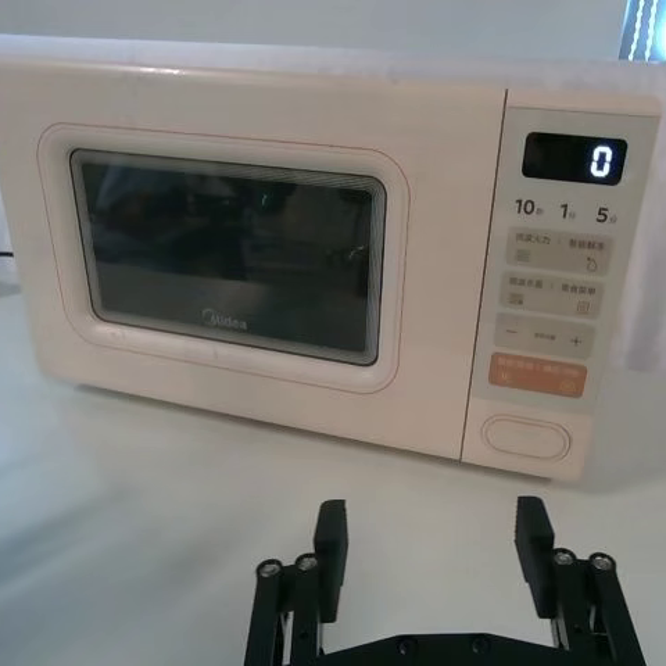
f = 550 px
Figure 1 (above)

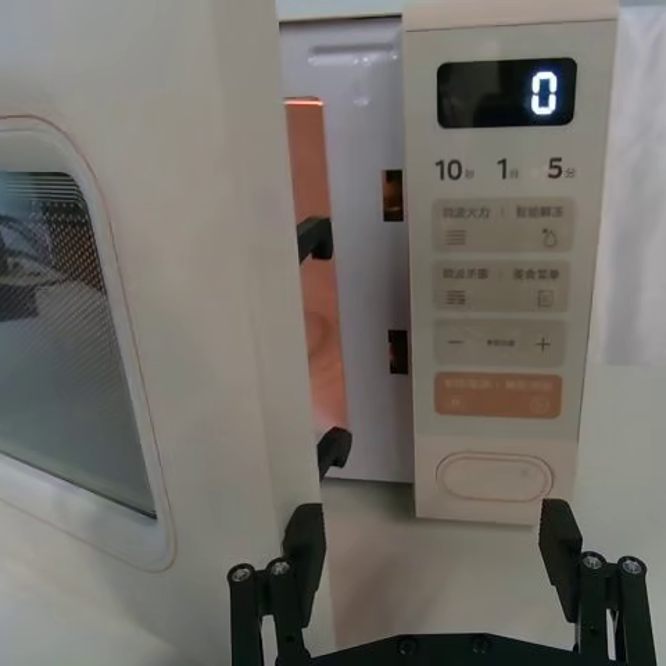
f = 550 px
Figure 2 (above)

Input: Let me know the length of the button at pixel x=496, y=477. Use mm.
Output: 58 mm
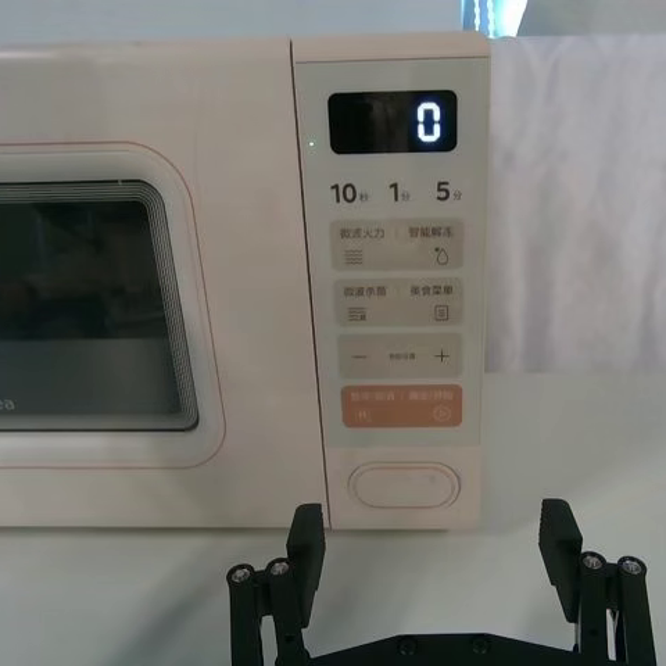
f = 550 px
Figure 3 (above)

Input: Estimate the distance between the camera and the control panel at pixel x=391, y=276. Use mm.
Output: 244 mm
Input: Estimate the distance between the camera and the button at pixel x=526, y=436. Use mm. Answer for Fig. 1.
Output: 359 mm
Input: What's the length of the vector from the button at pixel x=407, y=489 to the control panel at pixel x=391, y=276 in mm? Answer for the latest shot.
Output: 114 mm
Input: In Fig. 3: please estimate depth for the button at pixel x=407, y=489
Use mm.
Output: 285 mm
